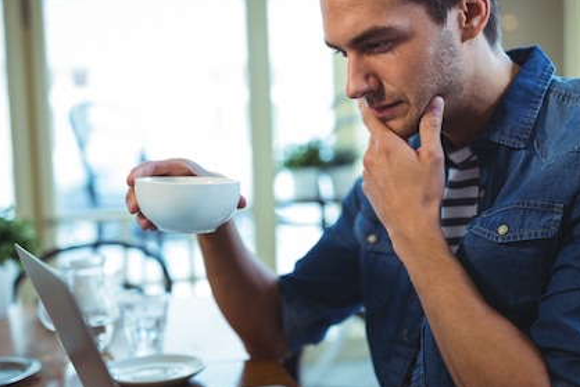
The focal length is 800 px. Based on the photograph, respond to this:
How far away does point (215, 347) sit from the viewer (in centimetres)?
142

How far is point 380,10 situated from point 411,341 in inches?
19.6

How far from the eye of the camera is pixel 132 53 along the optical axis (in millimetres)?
3343

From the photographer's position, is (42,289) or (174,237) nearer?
(42,289)

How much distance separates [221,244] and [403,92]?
45cm

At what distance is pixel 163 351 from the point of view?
1.39 m

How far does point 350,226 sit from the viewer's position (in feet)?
4.70

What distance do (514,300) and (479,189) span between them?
0.22 metres

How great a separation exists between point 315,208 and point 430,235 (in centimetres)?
267

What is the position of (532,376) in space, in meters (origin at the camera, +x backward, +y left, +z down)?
(-0.88, -0.27, 0.20)

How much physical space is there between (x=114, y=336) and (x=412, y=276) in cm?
62

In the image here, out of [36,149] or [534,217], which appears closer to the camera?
[534,217]

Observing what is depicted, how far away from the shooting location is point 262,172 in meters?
3.30

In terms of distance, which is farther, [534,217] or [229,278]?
[229,278]

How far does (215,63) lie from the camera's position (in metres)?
3.39

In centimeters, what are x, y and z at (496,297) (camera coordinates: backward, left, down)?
(-105, -27, 14)

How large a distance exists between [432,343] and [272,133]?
7.48 feet

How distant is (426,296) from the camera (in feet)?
3.16

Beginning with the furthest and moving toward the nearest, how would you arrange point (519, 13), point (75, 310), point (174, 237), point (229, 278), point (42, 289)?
1. point (174, 237)
2. point (519, 13)
3. point (229, 278)
4. point (42, 289)
5. point (75, 310)

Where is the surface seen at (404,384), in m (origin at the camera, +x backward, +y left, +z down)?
(-1.22, -0.18, 0.29)

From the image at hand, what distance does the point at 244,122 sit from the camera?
3.42m

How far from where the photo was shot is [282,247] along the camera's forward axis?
4.18m

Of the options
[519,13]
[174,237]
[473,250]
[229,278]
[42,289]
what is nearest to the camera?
[42,289]
